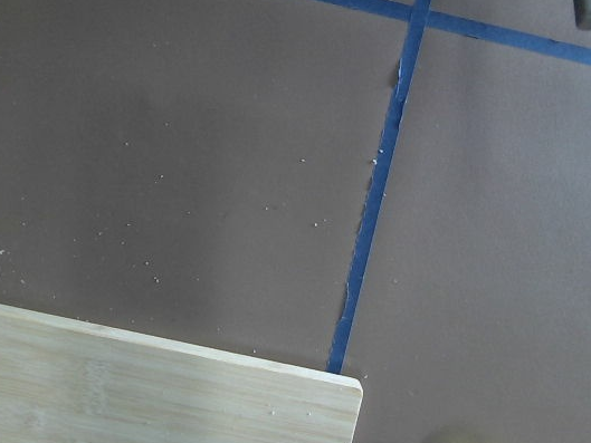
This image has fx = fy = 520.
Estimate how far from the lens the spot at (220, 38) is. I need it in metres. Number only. 0.326
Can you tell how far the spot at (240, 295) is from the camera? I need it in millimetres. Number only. 346
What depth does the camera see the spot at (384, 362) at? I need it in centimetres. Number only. 35.5
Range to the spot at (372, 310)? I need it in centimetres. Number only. 35.1
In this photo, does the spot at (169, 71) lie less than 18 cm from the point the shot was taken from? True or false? false
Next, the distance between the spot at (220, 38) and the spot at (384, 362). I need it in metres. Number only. 0.240
